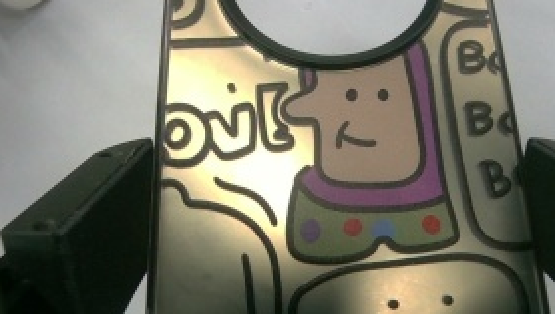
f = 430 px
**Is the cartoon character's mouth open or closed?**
Closed, in a smile

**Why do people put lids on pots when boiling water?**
A lid traps heat, so the water boils faster and uses less energy.

**Depth of the case seen at <345, 231> from the viewer? No need to be exact.**
8 centimetres

**If you stretched a string from the spot at pixel <374, 62> straight to the spot at pixel <392, 98>, how long would it be? No need to be exact.**
1 centimetre

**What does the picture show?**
A shiny gold-coloured item with cartoon line drawings and a round opening at the top, between two black gripper fingers.

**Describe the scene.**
A shiny gold-toned panel printed with cartoon drawings sits between two dark gripper fingers. The main drawing is a smiling character with a big nose, a purple hood and a green collar with coloured dots. The background is a plain, pale surface.

